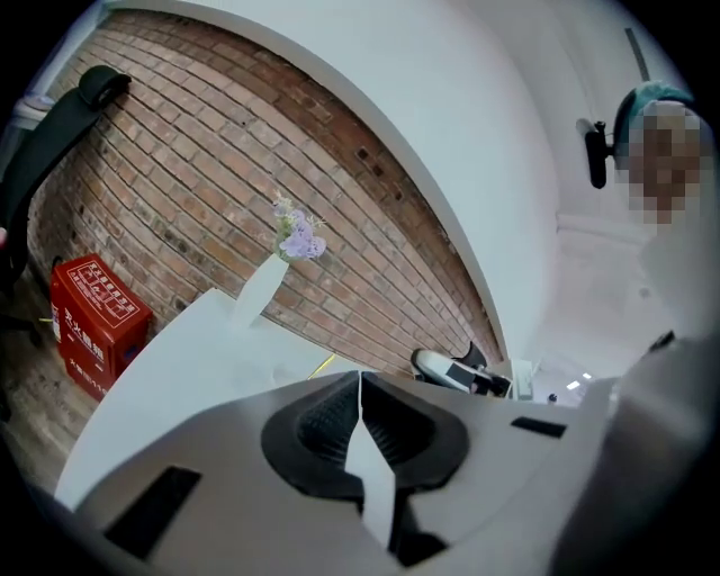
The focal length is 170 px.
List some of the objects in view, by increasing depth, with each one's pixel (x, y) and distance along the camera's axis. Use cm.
white black device: [469, 374], 17.5 cm
purple flower: [302, 243], 35.0 cm
white vase: [259, 290], 39.3 cm
black chair: [474, 358], 84.5 cm

